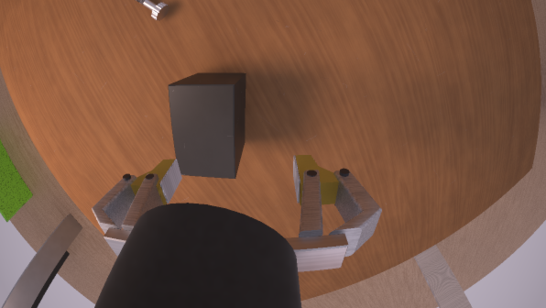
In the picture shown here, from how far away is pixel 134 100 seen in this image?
220 mm

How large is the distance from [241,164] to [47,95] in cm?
33.1

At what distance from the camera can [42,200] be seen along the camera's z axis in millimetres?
1302

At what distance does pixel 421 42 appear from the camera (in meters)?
0.19

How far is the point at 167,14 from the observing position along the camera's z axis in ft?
0.59

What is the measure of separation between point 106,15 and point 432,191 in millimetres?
511

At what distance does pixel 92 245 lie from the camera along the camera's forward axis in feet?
4.99

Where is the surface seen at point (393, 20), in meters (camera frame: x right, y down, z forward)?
(0.128, -0.142, 0.182)

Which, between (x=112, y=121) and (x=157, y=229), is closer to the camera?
(x=157, y=229)

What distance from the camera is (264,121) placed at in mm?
235

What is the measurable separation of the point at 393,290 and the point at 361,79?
2.56m

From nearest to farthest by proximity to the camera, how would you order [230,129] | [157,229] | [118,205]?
[157,229] → [118,205] → [230,129]

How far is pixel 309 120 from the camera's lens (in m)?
0.23

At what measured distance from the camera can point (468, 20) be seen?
16.8cm

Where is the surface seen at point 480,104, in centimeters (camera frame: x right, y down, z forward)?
(30.5, -7.1, 21.9)

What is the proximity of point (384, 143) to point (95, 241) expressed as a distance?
2.32 meters

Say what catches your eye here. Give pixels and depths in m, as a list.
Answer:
- bolt [157, 9]: 0.161 m
- box [208, 123]: 0.158 m

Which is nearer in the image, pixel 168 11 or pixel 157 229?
pixel 157 229
